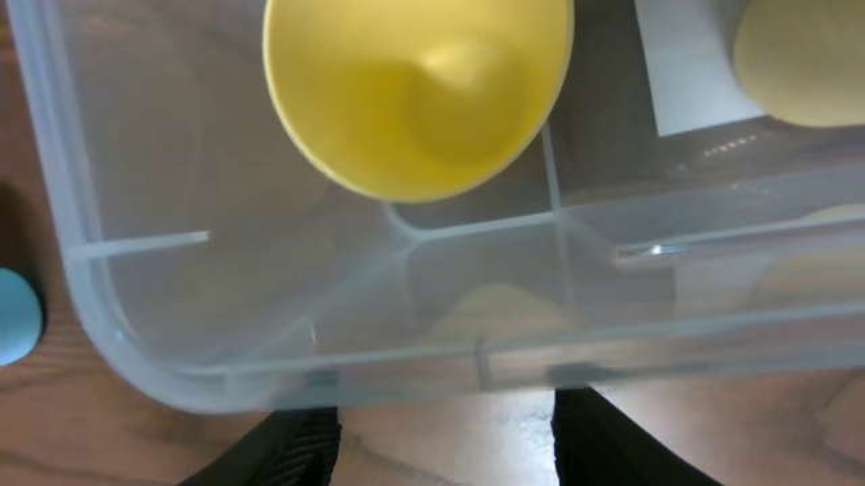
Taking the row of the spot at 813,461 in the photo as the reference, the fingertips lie above it.
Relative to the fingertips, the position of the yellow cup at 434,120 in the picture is higher.
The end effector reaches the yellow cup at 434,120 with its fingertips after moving 0.000 metres to the right, 0.040 metres up and 0.104 metres forward.
